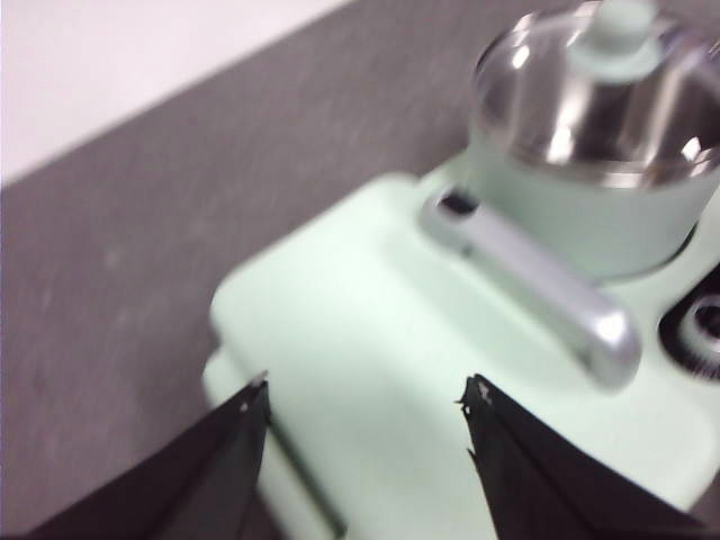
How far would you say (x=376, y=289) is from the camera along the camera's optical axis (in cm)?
30.5

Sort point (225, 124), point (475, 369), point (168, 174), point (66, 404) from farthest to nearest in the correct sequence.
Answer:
point (225, 124)
point (168, 174)
point (66, 404)
point (475, 369)

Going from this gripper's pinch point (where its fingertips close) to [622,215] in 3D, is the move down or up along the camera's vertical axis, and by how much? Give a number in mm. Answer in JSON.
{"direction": "up", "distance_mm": 57}

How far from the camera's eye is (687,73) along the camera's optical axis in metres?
0.314

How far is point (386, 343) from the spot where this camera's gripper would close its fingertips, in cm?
15.0

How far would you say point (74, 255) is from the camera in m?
0.486

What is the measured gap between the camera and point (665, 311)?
1.005 ft

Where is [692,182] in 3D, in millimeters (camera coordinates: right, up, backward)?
(165, 45, -262)

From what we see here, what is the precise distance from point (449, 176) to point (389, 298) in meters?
0.148

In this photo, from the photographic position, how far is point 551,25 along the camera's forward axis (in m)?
0.335

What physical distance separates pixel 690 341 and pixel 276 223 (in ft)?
1.106

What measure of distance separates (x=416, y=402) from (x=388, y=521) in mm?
56

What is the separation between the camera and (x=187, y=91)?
631mm

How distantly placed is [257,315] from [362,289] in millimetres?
65

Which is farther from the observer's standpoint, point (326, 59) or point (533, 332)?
point (326, 59)

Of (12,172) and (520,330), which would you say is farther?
(12,172)

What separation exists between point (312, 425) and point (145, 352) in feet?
0.688

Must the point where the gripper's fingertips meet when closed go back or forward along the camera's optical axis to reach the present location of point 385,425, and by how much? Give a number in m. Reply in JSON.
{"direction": "forward", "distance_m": 0.122}

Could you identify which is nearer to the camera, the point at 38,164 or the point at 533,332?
the point at 533,332

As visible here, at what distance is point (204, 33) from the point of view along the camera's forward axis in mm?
615

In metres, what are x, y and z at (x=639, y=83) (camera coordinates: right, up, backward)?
(0.150, 0.104, -0.285)

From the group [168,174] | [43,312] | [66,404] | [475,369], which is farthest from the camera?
[168,174]

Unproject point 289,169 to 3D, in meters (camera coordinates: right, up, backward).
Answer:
(-0.080, 0.103, -0.520)

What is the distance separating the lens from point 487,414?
0.101 meters

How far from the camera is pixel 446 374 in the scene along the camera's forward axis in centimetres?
26.6

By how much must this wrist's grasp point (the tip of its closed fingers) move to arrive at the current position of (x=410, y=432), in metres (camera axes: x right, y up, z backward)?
(0.021, -0.052, -0.118)

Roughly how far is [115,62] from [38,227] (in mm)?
202
